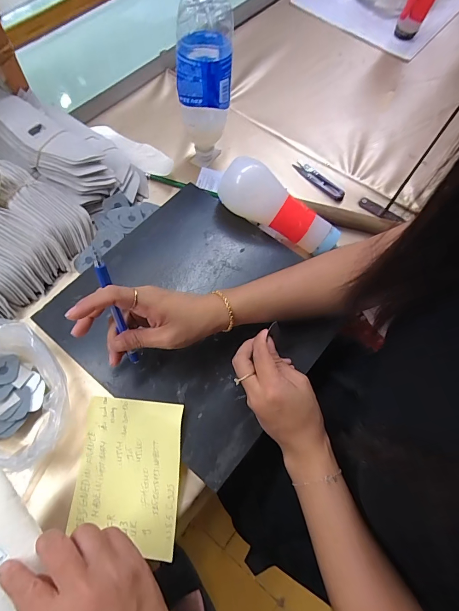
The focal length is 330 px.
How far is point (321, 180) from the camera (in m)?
0.539
